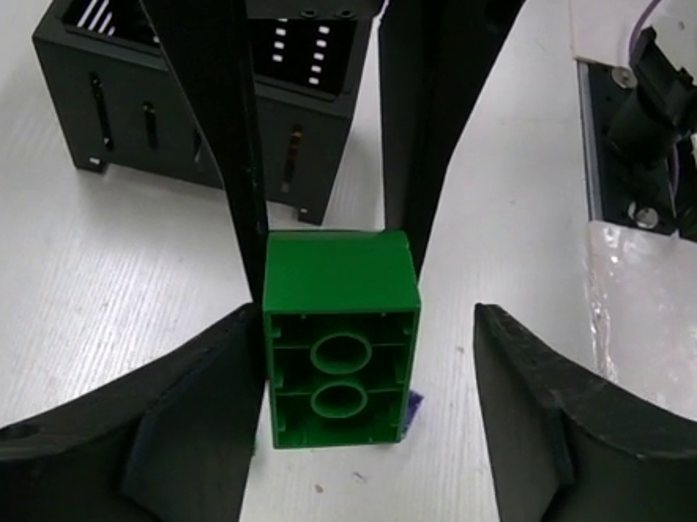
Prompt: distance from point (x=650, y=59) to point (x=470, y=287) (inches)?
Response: That's roughly 9.3 inches.

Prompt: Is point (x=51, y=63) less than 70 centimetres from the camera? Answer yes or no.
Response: yes

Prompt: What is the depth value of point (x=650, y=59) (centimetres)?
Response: It's roughly 47.6 centimetres from the lens.

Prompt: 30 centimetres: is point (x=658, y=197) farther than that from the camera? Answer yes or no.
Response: yes

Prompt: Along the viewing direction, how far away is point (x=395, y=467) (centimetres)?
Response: Its depth is about 41.4 centimetres.

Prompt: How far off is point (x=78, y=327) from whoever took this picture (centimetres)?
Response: Somewhere near 41.8 centimetres.

